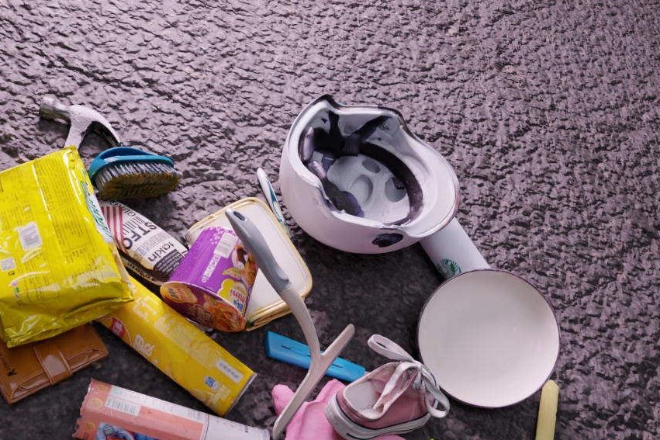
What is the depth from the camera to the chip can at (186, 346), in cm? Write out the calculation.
Opposite edges: (124, 306), (241, 397)
Physical size parallel to the image plane: about 18.1 cm
Size in the image = sqrt((241 - 124)^2 + (397 - 306)^2) = 148 px
Focal length: about 710 px
Distance = focal length * physical size / size in the image = 710 * 18.1 / 148 = 86.8 cm
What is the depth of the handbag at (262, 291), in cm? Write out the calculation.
Opposite edges: (219, 209), (287, 314)
Physical size parallel to the image plane: about 16.8 cm
Size in the image = sqrt((287 - 219)^2 + (314 - 209)^2) = 125 px
Distance = focal length * physical size / size in the image = 710 * 16.8 / 125 = 95.4 cm
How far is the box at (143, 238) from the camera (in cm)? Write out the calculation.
Opposite edges: (99, 202), (181, 260)
Physical size parallel to the image plane: about 13.1 cm
Size in the image = sqrt((181 - 99)^2 + (260 - 202)^2) = 100 px
Distance = focal length * physical size / size in the image = 710 * 13.1 / 100 = 93.0 cm
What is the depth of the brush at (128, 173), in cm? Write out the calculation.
Opposite edges: (91, 180), (180, 173)
Physical size parallel to the image plane: about 12.2 cm
Size in the image = sqrt((180 - 91)^2 + (180 - 173)^2) = 89 px
Distance = focal length * physical size / size in the image = 710 * 12.2 / 89 = 97.3 cm
